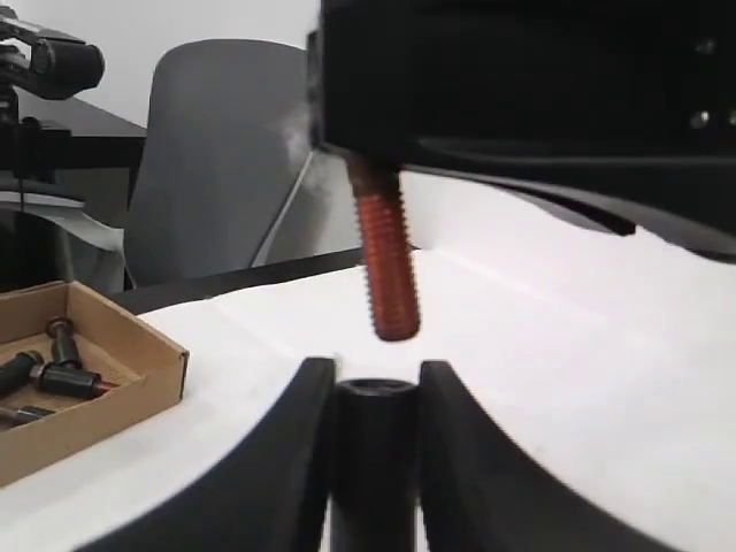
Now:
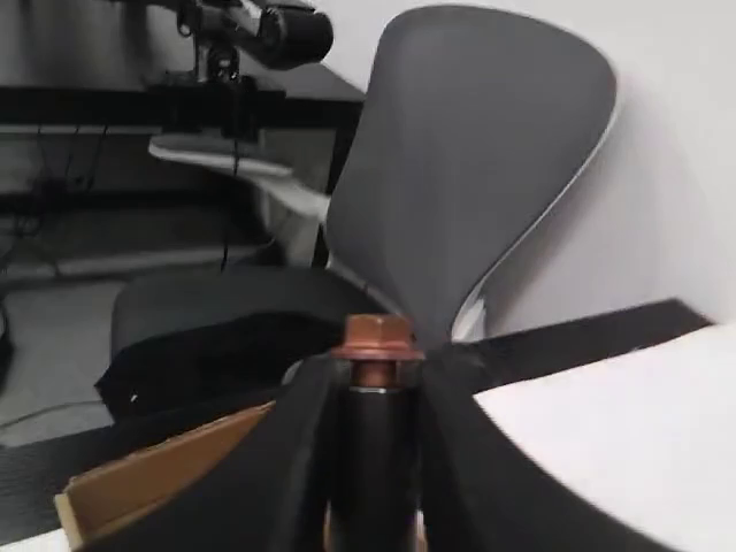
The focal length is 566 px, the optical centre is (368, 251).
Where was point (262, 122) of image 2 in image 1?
[52, 163]
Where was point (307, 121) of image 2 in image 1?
[96, 158]
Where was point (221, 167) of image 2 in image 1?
[5, 201]
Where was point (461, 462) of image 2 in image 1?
on the gripper
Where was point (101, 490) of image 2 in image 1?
out of view
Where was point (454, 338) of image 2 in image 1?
hidden
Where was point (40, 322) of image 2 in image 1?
out of view
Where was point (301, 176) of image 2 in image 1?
[97, 211]
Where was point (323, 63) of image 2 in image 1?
[106, 110]
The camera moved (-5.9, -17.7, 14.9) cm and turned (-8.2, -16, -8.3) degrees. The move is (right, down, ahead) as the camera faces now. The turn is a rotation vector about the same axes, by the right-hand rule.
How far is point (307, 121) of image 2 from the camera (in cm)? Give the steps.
Match in image 1: (96, 158)
Lens distortion: small
Without the rotation = (96, 158) rotated by (8.2, 16, 8.3) degrees = (286, 58)
Parallax in y = 58 - 121 = -63 px
Pixels from centre = 58 - 251 = -193 px
Depth = (focal length * move down - pixels from centre * move ahead) / parallax = (566 * (-17.7) - (-193) * 14.9) / (-63) = (-10018.2 - (-2875.7)) / (-63) = -7142.5 / (-63) = 113.4 cm
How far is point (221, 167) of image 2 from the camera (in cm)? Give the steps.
Match in image 1: (5, 201)
Lens distortion: small
Without the rotation = (5, 201) rotated by (8.2, 16, 8.3) degrees = (207, 92)
Parallax in y = 92 - 167 = -75 px
Pixels from centre = 92 - 251 = -159 px
Depth = (focal length * move down - pixels from centre * move ahead) / parallax = (566 * (-17.7) - (-159) * 14.9) / (-75) = (-10018.2 - (-2369.1)) / (-75) = -7649.1 / (-75) = 102.0 cm
